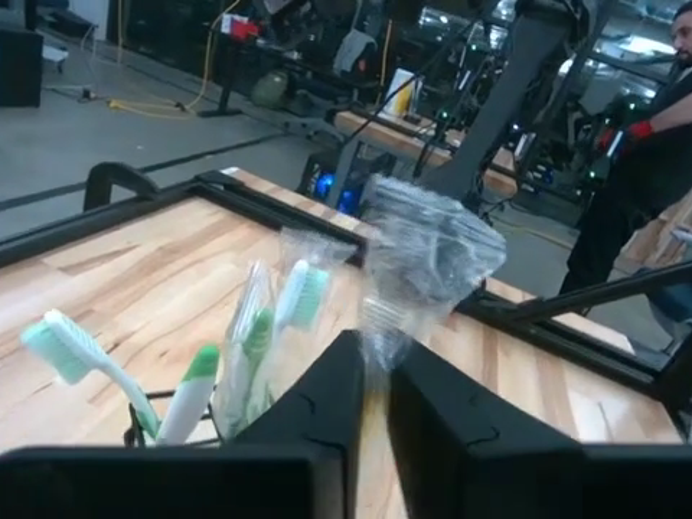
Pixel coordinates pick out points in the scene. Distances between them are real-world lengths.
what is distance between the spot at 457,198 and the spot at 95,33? 17.6ft.
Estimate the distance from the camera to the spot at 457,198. 2.0ft.
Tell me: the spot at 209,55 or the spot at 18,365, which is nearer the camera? The spot at 18,365.
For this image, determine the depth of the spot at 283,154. 13.5ft.
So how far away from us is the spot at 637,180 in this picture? 6.1ft.
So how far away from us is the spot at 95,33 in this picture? 15.4ft.
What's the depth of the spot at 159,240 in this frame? 1.9ft.
